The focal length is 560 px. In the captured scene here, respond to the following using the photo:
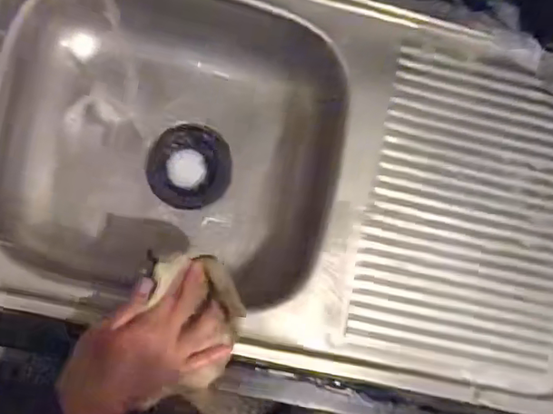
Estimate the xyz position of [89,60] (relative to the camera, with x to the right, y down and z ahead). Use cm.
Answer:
(-22.3, -17.4, 65.8)

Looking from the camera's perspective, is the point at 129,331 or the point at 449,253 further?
the point at 449,253

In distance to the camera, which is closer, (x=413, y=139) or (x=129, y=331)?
(x=129, y=331)

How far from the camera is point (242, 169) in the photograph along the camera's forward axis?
0.715 metres

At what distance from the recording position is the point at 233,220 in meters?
0.715

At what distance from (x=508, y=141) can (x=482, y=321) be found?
20.6 centimetres

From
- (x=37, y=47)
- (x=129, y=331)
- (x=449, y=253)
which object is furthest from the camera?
(x=449, y=253)

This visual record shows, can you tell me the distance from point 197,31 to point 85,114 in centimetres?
16.8

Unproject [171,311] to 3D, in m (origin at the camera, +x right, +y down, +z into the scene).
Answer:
(-0.104, 0.103, 0.538)

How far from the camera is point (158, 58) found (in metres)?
0.690

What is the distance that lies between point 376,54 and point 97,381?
47.7 centimetres

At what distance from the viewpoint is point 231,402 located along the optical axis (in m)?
1.512

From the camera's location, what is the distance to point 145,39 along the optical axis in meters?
0.679

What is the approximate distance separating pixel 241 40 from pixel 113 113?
0.178m

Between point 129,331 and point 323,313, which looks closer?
point 129,331

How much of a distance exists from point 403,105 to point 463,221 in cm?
15.0

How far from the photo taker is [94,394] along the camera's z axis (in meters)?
0.474

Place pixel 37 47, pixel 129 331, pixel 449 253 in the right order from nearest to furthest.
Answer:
pixel 129 331 → pixel 37 47 → pixel 449 253

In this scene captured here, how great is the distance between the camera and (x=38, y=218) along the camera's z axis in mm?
633

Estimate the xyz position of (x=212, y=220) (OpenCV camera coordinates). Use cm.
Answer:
(-8.3, 1.7, 71.4)

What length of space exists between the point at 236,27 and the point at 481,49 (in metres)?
0.275

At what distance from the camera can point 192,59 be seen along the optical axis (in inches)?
27.44

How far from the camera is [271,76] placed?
700 millimetres
